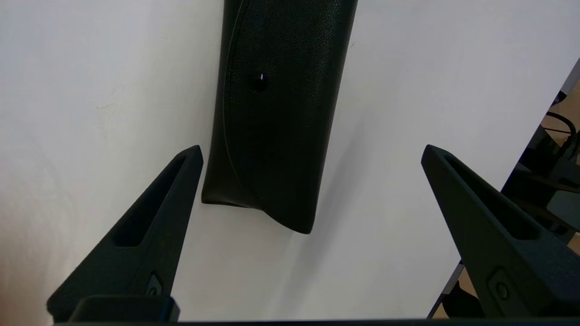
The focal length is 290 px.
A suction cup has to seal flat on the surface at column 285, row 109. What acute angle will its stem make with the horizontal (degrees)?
84
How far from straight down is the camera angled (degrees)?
23
